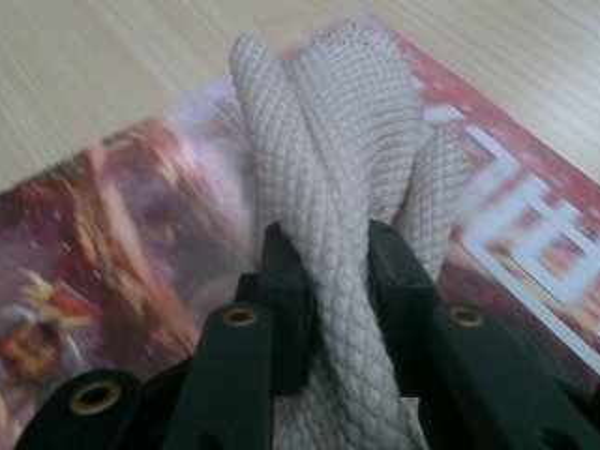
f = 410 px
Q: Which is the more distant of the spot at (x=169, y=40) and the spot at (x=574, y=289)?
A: The spot at (x=169, y=40).
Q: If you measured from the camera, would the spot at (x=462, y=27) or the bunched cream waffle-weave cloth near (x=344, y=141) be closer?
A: The bunched cream waffle-weave cloth near (x=344, y=141).
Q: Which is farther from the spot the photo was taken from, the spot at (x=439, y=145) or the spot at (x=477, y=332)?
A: The spot at (x=439, y=145).
